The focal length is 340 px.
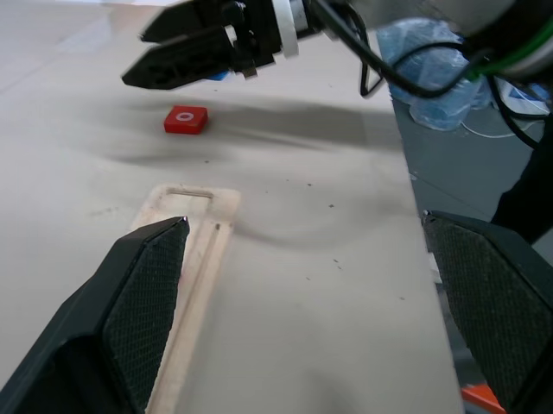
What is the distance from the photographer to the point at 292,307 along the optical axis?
175mm

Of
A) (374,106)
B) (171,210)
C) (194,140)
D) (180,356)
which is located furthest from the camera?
(374,106)

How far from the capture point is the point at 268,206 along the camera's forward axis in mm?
229

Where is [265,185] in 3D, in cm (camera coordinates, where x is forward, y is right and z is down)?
(24.6, -0.8, -1.7)

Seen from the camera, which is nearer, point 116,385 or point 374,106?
point 116,385

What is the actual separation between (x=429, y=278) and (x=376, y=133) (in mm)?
154

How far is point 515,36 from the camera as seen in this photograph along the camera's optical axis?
0.703 ft

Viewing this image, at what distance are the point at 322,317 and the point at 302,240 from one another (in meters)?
0.053

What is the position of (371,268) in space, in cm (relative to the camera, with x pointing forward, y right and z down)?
(19.4, 5.4, 3.5)

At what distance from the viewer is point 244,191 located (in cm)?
24.0

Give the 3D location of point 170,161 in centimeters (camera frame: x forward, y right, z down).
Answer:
(26.0, -8.1, -3.6)

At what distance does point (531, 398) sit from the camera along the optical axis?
6.3 centimetres

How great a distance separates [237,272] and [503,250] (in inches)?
5.57

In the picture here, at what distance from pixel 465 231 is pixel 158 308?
0.076m

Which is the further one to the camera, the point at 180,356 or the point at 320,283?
the point at 320,283

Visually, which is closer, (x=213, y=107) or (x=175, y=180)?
(x=175, y=180)

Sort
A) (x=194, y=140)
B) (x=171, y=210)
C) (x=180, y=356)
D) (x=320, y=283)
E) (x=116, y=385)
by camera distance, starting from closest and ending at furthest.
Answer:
(x=116, y=385), (x=180, y=356), (x=320, y=283), (x=171, y=210), (x=194, y=140)

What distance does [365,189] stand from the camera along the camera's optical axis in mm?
247

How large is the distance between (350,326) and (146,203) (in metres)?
0.150

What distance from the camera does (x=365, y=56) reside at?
186 mm

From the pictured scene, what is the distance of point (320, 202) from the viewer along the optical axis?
0.769 ft

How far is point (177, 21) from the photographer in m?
0.247

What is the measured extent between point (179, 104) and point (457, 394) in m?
0.304
